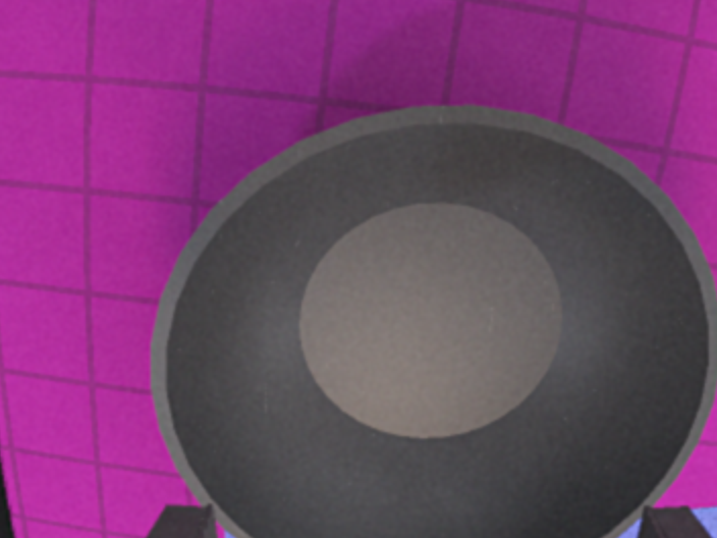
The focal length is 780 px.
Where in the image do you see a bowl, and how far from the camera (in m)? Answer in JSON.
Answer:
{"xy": [436, 353], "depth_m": 0.177}

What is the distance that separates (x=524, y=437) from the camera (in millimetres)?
182

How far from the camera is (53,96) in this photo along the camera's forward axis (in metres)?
0.16

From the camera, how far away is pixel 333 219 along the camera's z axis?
0.529 feet

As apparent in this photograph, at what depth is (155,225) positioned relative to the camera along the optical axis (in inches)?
6.69

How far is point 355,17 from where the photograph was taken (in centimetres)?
15.2

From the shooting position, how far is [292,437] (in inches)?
7.01
